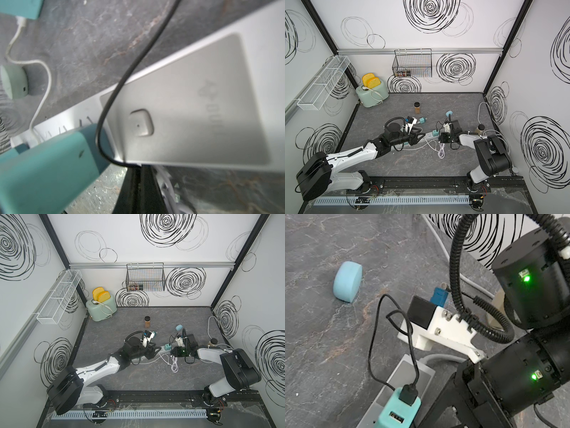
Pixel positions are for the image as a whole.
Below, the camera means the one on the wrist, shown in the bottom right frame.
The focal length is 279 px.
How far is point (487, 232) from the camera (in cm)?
66.5
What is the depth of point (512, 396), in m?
0.247
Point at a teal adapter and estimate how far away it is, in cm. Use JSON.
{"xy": [391, 425], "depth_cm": 22.3}
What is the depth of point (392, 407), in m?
0.232
